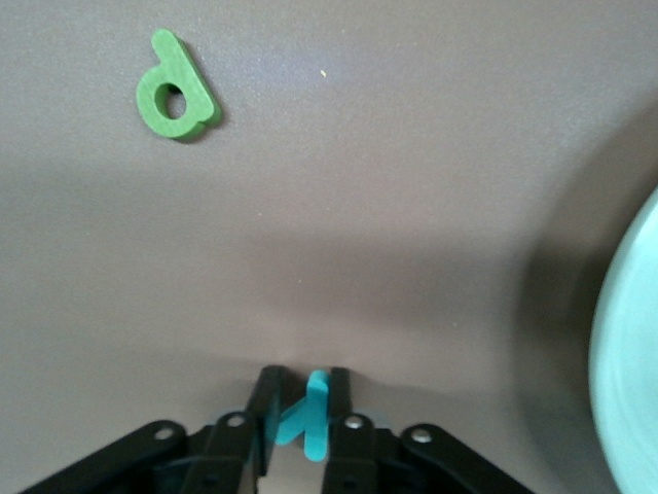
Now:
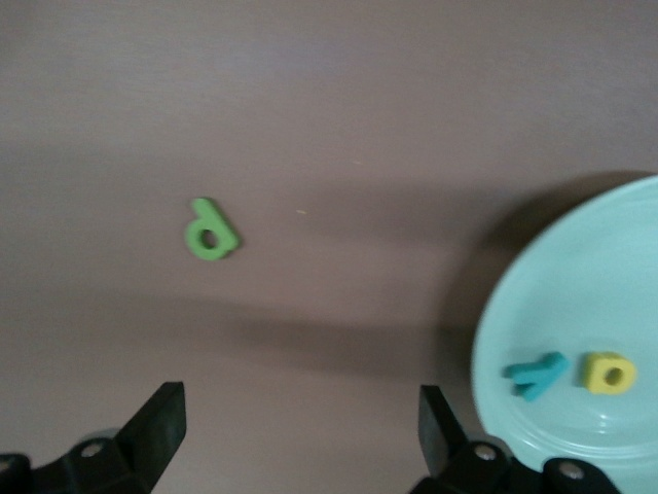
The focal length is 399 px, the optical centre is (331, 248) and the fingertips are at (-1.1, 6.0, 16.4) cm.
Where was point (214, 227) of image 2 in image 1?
[180, 82]
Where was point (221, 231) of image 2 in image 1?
[192, 88]
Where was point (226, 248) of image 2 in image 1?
[198, 120]
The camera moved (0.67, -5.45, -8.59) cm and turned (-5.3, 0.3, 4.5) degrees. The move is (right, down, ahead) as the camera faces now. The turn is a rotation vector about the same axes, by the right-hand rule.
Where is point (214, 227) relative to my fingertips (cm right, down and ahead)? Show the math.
In image 1: (180, 82)
Lens distortion: small
Corrected for the turn = (180, 82) rotated by (5.3, -0.3, -4.5) degrees = (156, 50)
Disparity in y = 50 - 227 = -177 px
Pixels from centre = 50 - 248 = -198 px
Depth = (focal length * move down - pixels from centre * move ahead) / disparity = (399 * (-5.45) - (-198) * (-8.59)) / (-177) = (-2174.55 - 1700.82) / (-177) = -3875.37 / (-177) = 21.9 cm
Right of the camera = (x - centre x) * depth / focal length = (214 - 331) * 21.9 / 399 = -6.4 cm
Down from the camera = (y - centre y) * depth / focal length = (227 - 248) * 21.9 / 399 = -1.2 cm
Offset = (right, down, depth) - fingertips = (-6.4, -1.2, 21.9) - (-1.1, 6.0, 16.4) = (-5.3, -7.2, 5.5) cm
Between the fingers? no
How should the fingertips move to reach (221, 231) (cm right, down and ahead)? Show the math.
In image 1: (192, 88)
Lens distortion: small
Corrected for the turn = (192, 88) rotated by (5.3, -0.3, -4.5) degrees = (170, 55)
Disparity in y = 55 - 231 = -176 px
Pixels from centre = 55 - 248 = -193 px
Depth = (focal length * move down - pixels from centre * move ahead) / disparity = (399 * (-5.45) - (-193) * (-8.59)) / (-176) = (-2174.55 - 1657.87) / (-176) = -3832.42 / (-176) = 21.8 cm
Right of the camera = (x - centre x) * depth / focal length = (221 - 331) * 21.8 / 399 = -6.0 cm
Down from the camera = (y - centre y) * depth / focal length = (231 - 248) * 21.8 / 399 = -0.9 cm
Offset = (right, down, depth) - fingertips = (-6.0, -0.9, 21.8) - (-1.1, 6.0, 16.4) = (-4.9, -6.9, 5.4) cm
Between the fingers? no
